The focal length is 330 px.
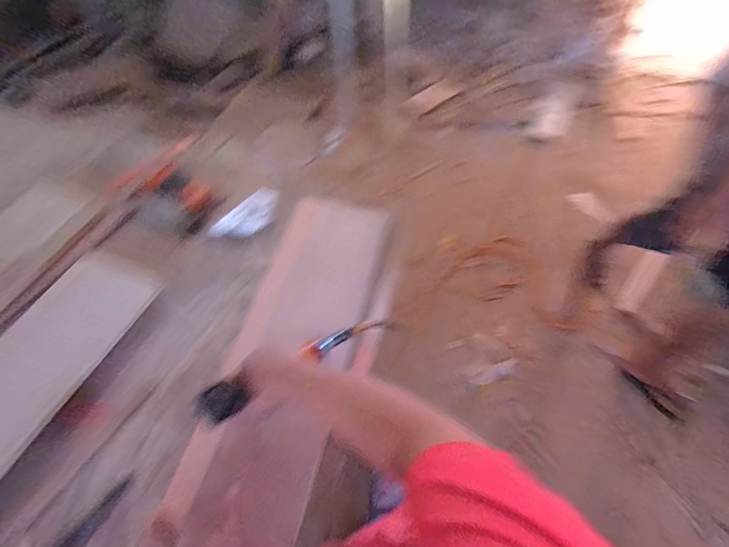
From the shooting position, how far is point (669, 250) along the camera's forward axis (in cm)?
142.1

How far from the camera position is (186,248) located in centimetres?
84.1

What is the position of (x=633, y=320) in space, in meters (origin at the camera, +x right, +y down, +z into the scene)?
(1.219, 0.215, 1.488)

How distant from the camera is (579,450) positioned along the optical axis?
1.31 metres

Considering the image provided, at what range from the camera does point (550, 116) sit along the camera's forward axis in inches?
89.80

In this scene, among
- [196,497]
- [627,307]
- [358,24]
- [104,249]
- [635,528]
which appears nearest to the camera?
[196,497]

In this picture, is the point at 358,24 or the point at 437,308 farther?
the point at 358,24

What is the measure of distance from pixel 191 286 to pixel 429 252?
1290mm

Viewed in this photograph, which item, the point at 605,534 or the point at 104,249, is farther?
the point at 605,534

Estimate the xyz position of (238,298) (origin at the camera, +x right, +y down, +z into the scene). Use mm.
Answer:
(-293, 58, 763)

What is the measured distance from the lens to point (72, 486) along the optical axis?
59.4 centimetres

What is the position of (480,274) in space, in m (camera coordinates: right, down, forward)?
(0.611, 0.006, 1.727)

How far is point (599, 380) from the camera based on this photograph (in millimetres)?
1411

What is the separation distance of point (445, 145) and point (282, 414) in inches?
89.01

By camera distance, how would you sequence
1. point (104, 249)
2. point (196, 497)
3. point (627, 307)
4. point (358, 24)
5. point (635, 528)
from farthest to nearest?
point (358, 24) → point (627, 307) → point (635, 528) → point (104, 249) → point (196, 497)

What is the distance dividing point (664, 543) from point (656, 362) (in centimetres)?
63.3

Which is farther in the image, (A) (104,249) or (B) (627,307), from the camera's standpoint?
(B) (627,307)

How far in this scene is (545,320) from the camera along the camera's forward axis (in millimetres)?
1600

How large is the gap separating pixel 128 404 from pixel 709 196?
197.8 centimetres

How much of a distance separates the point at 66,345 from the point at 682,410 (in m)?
1.98

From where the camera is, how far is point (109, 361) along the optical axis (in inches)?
26.70

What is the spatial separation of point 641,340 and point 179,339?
1760 mm

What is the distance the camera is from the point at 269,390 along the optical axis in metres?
0.63
